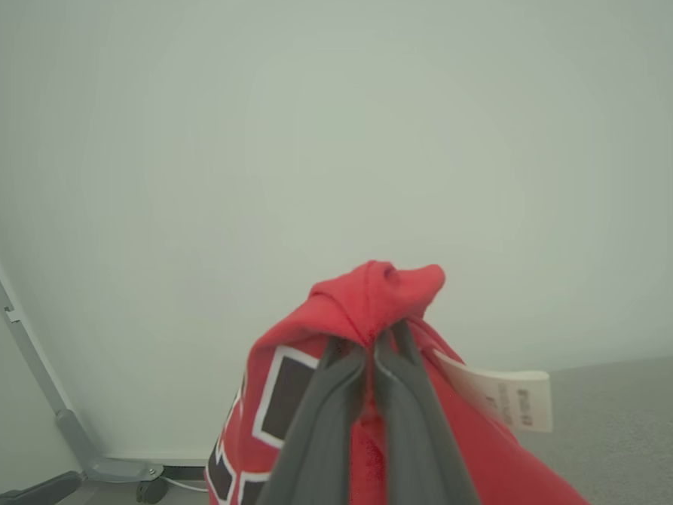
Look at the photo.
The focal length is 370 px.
Which is at less depth: pixel [125, 196] or pixel [455, 18]? Answer in JSON. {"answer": "pixel [455, 18]"}
How far does pixel [653, 170] lie from the point of view of this shot (mm)? Answer in JSON. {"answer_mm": 488}
Judging from the image, how far is pixel [653, 170] from pixel [441, 24] (mm)? Answer in JSON. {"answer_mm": 361}
